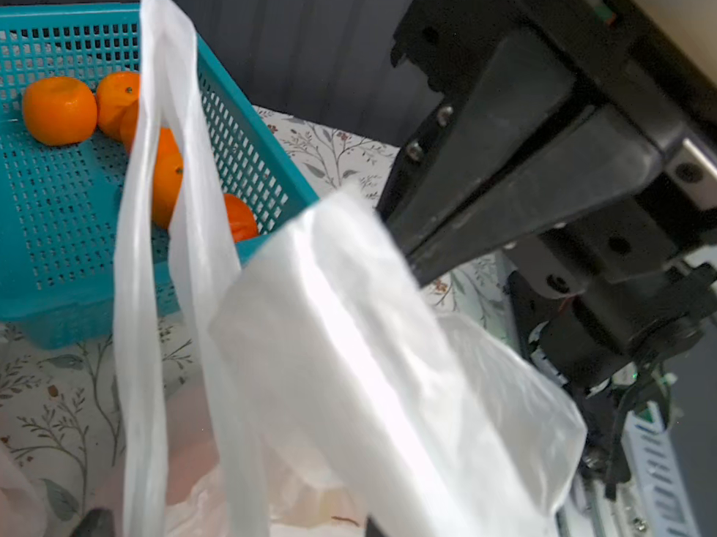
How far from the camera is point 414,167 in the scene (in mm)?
159

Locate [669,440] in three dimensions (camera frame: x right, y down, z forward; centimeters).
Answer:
(26.3, 14.2, 52.4)

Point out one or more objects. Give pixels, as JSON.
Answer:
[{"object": "narrow handle strip", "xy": [150, 269]}, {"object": "broad handle strip", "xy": [372, 346]}]

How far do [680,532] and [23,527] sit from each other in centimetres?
48.6

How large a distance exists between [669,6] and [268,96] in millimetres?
596

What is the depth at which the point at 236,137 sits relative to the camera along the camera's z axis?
0.449m

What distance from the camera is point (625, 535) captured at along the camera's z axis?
0.444 meters

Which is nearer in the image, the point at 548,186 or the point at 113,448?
the point at 548,186

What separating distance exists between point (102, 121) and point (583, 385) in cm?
51.6

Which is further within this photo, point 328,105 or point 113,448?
point 328,105

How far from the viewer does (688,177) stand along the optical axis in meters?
0.142

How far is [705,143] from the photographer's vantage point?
0.451ft

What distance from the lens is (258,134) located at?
0.426m

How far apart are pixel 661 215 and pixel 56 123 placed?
48.5cm

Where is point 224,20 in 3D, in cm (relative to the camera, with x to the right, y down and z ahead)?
(-17.1, -29.7, 59.7)

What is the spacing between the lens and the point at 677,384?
1.888 feet

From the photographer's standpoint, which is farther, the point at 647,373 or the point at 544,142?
the point at 647,373

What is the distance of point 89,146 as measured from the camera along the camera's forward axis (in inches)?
18.69
